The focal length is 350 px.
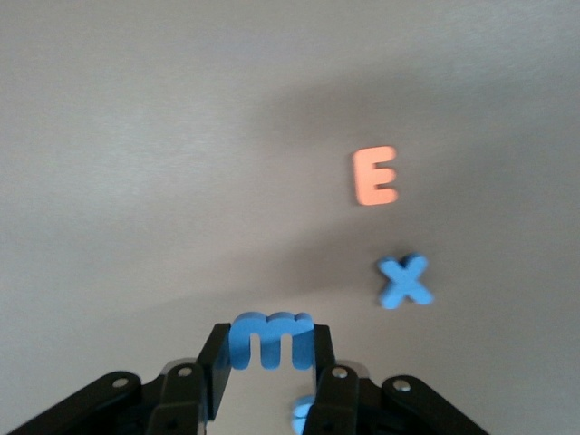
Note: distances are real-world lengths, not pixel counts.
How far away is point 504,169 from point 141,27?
21.5 centimetres

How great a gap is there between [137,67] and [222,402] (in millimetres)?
221

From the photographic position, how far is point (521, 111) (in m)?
0.19

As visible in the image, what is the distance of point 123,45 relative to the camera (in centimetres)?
18.8

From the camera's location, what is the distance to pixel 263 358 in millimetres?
151

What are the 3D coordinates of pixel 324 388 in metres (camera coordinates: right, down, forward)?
(0.010, 0.051, 0.107)

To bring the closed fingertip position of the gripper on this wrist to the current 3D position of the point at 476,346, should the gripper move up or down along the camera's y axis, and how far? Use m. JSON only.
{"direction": "down", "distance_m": 0.020}

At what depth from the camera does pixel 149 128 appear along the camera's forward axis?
198 mm

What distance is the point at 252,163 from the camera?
0.20 meters

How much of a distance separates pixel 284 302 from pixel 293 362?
0.07 meters

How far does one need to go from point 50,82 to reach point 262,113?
0.12 m

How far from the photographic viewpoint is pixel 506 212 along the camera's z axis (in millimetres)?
206

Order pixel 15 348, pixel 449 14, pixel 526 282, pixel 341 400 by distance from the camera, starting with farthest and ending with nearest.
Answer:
pixel 15 348
pixel 526 282
pixel 449 14
pixel 341 400

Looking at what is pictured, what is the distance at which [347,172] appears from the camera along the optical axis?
202 millimetres

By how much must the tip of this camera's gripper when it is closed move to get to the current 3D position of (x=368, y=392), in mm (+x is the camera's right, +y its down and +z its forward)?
(35, -6, -50)

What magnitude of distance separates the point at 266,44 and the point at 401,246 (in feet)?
0.45

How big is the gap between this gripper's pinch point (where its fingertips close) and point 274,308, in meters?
0.06

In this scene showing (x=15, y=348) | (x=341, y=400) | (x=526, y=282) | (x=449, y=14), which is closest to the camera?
(x=341, y=400)

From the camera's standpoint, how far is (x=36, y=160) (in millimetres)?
205

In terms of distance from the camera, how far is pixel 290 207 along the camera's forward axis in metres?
0.21

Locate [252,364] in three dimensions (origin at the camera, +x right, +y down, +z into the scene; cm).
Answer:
(-2.7, 9.7, 23.6)

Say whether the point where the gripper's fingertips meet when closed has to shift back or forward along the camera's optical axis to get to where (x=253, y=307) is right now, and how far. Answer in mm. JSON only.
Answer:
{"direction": "forward", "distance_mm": 61}

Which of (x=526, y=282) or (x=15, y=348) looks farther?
(x=15, y=348)

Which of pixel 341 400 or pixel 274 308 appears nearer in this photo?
pixel 341 400

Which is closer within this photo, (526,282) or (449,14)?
(449,14)

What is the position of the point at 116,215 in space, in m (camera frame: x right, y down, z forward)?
(-0.107, -0.004, 0.212)
